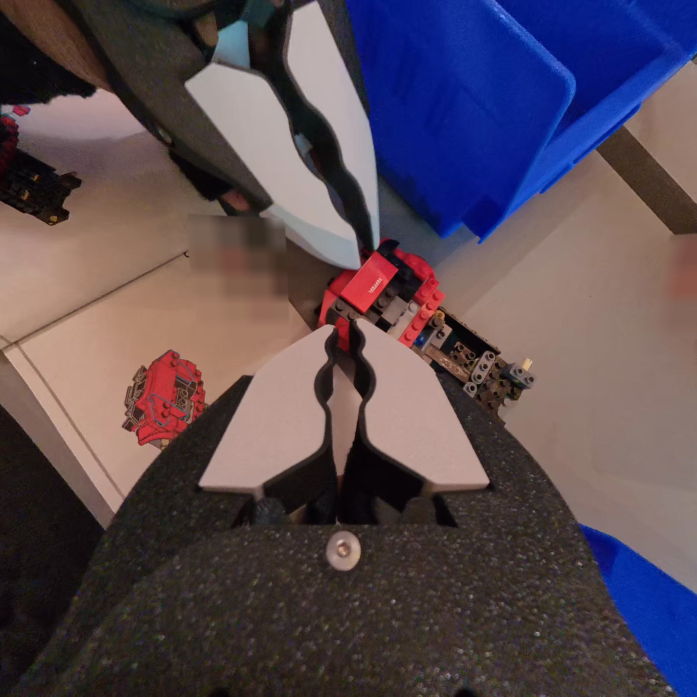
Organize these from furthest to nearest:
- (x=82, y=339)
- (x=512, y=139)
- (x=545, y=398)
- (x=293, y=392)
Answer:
1. (x=545, y=398)
2. (x=82, y=339)
3. (x=512, y=139)
4. (x=293, y=392)

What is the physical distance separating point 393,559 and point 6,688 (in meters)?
0.168

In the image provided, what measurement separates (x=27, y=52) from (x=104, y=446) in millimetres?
162

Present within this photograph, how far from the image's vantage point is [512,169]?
125mm

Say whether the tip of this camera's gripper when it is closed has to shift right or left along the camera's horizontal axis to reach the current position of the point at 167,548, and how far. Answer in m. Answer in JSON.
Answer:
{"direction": "left", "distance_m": 0.032}

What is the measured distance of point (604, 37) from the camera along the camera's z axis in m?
0.207

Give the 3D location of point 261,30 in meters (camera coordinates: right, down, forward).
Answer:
(-0.033, -0.120, 0.110)

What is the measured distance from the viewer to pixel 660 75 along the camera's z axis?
18.3 cm

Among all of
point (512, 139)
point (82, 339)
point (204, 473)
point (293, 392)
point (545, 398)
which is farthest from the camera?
point (545, 398)

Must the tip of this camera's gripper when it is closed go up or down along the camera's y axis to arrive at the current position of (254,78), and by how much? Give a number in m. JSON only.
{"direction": "up", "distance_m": 0.082}

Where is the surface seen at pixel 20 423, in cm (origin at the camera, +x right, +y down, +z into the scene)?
(-15.6, 3.6, 13.9)

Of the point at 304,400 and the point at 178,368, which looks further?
the point at 178,368

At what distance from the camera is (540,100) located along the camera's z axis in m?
0.100

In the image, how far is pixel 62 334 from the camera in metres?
0.147

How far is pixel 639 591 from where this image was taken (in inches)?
4.32

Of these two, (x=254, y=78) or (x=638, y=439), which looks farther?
(x=638, y=439)

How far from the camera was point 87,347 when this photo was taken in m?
0.148

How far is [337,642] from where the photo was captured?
40mm

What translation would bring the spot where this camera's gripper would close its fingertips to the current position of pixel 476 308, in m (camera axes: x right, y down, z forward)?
(0.087, -0.017, 0.053)

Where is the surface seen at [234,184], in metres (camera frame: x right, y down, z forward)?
(-0.041, -0.059, 0.106)

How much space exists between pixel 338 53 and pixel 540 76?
7.5 centimetres

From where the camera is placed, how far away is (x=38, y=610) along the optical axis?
11.2 cm

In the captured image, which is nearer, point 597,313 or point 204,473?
point 204,473

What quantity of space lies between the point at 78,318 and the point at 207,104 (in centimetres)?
12.5

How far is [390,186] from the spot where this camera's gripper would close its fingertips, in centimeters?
12.2

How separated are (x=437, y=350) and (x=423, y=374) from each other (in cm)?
8.6

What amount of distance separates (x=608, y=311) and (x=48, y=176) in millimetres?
362
